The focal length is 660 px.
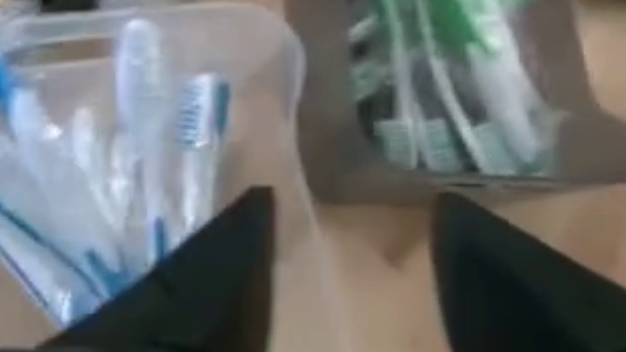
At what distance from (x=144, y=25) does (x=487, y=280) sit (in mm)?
123

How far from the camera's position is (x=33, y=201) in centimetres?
18.7

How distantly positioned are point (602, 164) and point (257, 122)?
0.499 feet

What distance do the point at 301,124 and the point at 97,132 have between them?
9.0cm

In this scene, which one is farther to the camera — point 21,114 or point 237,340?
point 21,114

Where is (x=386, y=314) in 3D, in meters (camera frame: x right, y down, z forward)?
(0.033, 0.061, 0.301)

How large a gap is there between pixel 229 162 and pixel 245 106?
0.03 m

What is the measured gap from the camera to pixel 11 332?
0.24m

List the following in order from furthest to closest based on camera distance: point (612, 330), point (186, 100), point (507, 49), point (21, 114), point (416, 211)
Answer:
point (416, 211), point (507, 49), point (186, 100), point (21, 114), point (612, 330)

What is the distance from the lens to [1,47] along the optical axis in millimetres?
181

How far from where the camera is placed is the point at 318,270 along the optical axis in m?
0.29

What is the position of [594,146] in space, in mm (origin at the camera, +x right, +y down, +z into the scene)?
(123, -13, 288)

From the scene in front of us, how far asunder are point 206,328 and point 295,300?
227mm

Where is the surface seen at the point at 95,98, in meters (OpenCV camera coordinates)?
(-0.082, -0.029, 0.242)

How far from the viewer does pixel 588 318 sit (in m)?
0.07

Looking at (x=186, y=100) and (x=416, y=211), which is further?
(x=416, y=211)

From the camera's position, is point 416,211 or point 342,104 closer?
point 342,104

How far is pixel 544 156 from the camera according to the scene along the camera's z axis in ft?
0.97

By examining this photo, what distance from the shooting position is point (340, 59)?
28.2cm

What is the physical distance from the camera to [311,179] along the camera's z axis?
29.5cm

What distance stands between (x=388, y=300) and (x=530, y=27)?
14.3 centimetres

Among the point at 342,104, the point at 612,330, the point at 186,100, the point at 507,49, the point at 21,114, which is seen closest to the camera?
the point at 612,330

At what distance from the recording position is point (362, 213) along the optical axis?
1.017ft
